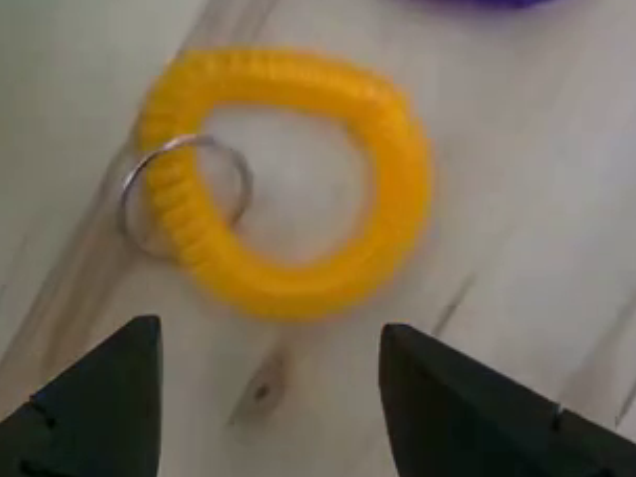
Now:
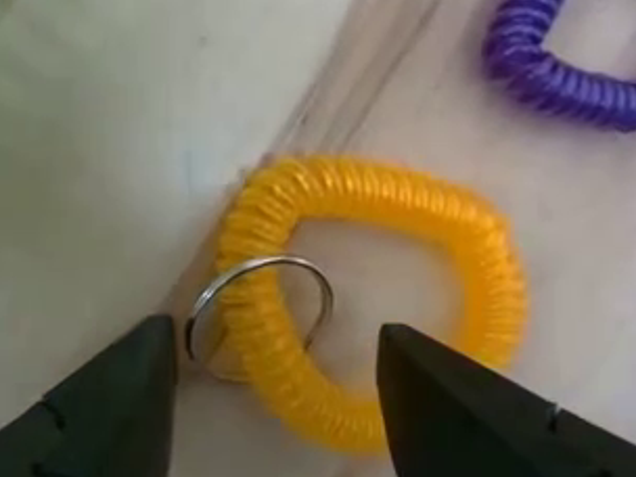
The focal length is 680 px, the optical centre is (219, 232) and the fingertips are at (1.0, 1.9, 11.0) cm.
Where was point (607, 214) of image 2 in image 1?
[504, 89]
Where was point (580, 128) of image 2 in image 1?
[471, 9]
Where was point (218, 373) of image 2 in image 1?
[155, 252]
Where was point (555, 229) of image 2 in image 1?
[456, 104]
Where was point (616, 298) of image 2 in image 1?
[519, 168]
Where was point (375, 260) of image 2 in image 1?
[287, 139]
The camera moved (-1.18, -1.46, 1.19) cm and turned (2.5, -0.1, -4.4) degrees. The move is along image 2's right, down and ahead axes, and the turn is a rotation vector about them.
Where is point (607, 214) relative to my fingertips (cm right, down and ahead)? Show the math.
Same point in image 1: (504, 89)
Lens distortion: small
Corrected for the turn = (504, 89) rotated by (-2.5, 0.1, 4.4) degrees = (512, 142)
Shift in x = 512 - 607 = -95 px
Pixels from centre = 512 - 219 = 293 px
Depth = (focal length × move right - pixels from centre × move ahead) / shift = (680 × (-1.18) - 293 × 1.19) / (-95) = (-802.4 - 348.67) / (-95) = -1151.07 / (-95) = 12.1 cm
Right of the camera = (x - centre x) × depth / focal length = (607 - 219) × 12.1 / 680 = 6.9 cm
Down from the camera = (y - centre y) × depth / focal length = (214 - 232) × 12.1 / 680 = -0.3 cm
Offset = (right, down, depth) - fingertips = (6.9, -0.3, 12.1) - (1.0, 1.9, 11.0) = (5.9, -2.2, 1.1) cm
If I closed now, would that point be between the fingertips? no
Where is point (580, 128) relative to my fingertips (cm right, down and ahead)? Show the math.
Same point in image 1: (471, 9)
Lens distortion: small
Corrected for the turn = (471, 9) rotated by (-2.5, 0.1, 4.4) degrees = (484, 61)
Shift in x = 484 - 580 = -96 px
Pixels from centre = 484 - 219 = 265 px
Depth = (focal length × move right - pixels from centre × move ahead) / shift = (680 × (-1.18) - 265 × 1.19) / (-96) = (-802.4 - 315.35) / (-96) = -1117.75 / (-96) = 11.6 cm
Right of the camera = (x - centre x) × depth / focal length = (580 - 219) × 11.6 / 680 = 6.2 cm
Down from the camera = (y - centre y) × depth / focal length = (128 - 232) × 11.6 / 680 = -1.8 cm
Offset = (right, down, depth) - fingertips = (6.2, -1.8, 11.6) - (1.0, 1.9, 11.0) = (5.2, -3.7, 0.6) cm
If I closed now, would that point be between the fingertips? no
